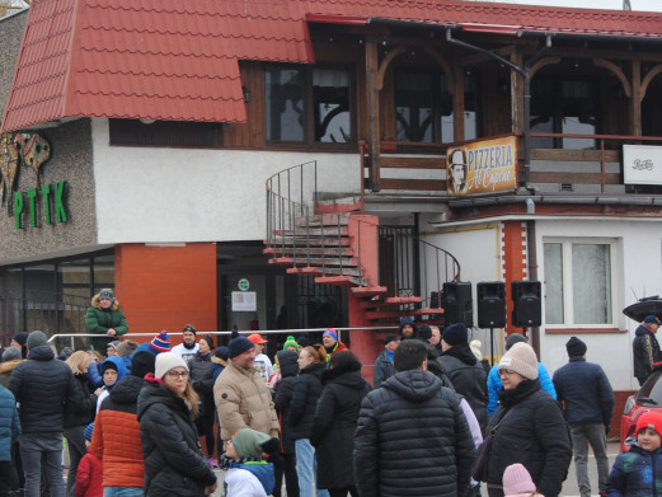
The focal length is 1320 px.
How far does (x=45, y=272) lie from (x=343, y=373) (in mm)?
17335

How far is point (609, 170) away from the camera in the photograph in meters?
24.8

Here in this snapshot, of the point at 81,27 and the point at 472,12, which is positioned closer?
the point at 81,27

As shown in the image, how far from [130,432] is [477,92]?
1977 centimetres

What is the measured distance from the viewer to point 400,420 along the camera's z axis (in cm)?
764

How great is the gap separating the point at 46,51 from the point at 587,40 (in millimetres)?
9816

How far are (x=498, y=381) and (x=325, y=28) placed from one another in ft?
39.6

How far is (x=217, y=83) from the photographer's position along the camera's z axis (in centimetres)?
2398

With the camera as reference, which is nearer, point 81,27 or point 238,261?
point 81,27

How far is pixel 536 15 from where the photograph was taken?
28.1 metres

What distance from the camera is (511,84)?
79.9ft

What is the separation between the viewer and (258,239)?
24822 millimetres

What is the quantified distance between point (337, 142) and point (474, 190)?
3.18 meters

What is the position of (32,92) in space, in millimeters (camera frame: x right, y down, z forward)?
(-5549, -2911, 24321)

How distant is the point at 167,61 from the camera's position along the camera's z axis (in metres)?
23.6

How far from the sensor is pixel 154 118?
2320 cm

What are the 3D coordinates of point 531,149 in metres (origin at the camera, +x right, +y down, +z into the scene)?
(3.60, -1.78, 24.09)

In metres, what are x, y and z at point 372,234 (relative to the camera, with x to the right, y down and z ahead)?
(0.73, -0.24, 23.13)

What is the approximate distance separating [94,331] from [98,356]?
405 millimetres

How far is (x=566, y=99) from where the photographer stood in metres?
28.0
